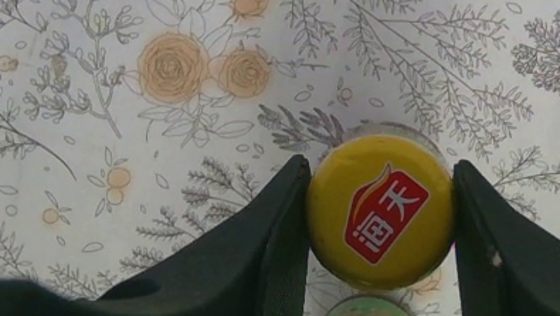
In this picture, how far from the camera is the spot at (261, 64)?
335 mm
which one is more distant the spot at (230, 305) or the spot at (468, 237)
The spot at (468, 237)
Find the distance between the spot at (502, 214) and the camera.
102 mm
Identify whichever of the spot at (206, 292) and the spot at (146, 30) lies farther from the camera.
The spot at (146, 30)
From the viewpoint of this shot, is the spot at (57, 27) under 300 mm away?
No
